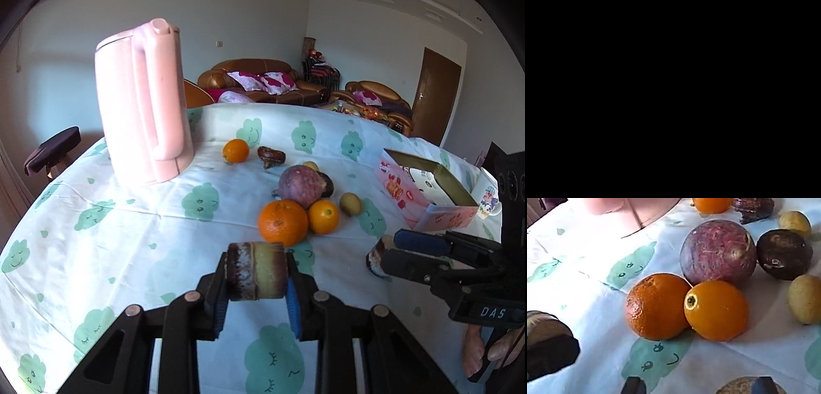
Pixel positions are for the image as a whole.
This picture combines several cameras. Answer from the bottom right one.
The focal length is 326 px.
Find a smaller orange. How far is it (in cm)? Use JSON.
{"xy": [717, 310], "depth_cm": 17.9}
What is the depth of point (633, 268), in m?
0.30
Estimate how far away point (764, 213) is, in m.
0.27
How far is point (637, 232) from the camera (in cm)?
36.0
